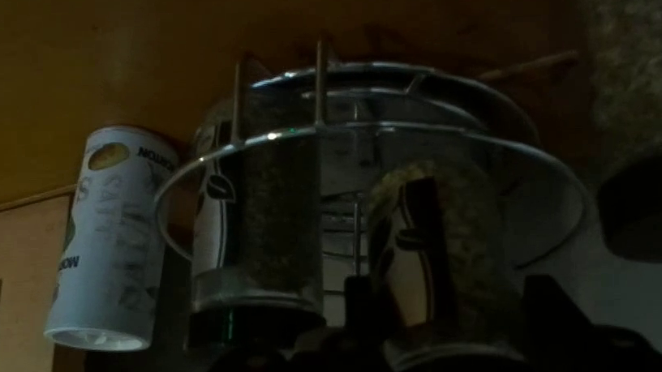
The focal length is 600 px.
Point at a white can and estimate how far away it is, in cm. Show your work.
Pixel: (109, 278)
Edges: (95, 349), (141, 129)
Apparent size = sqrt((141 - 95)^2 + (349 - 129)^2) = 225 px
Real size: about 9.8 cm
Depth = focal length * real size / apparent size = 600 * 9.8 / 225 = 26.1 cm
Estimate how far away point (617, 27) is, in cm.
14.7
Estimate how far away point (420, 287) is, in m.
0.151
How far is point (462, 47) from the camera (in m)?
0.210
